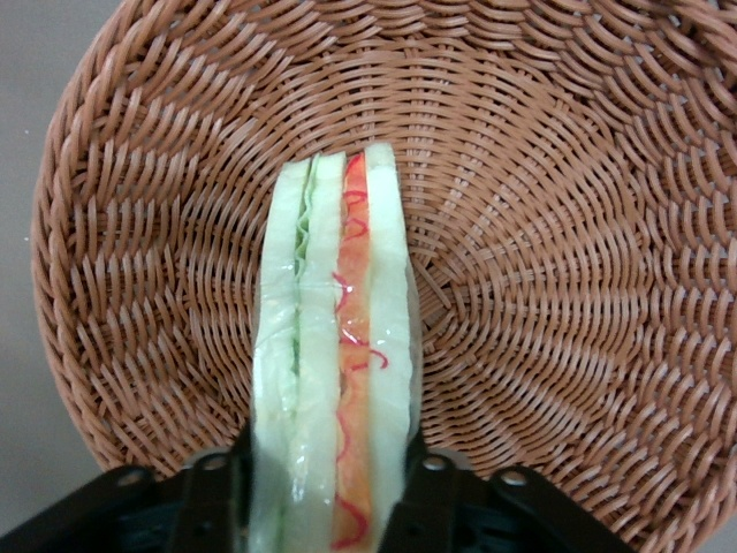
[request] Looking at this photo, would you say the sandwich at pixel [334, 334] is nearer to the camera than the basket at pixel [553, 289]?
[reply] yes
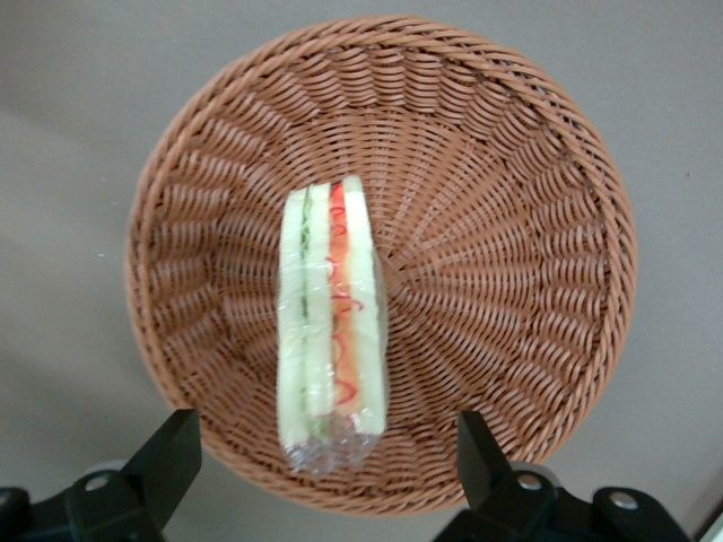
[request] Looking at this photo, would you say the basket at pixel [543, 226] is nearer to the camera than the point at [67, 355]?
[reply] yes
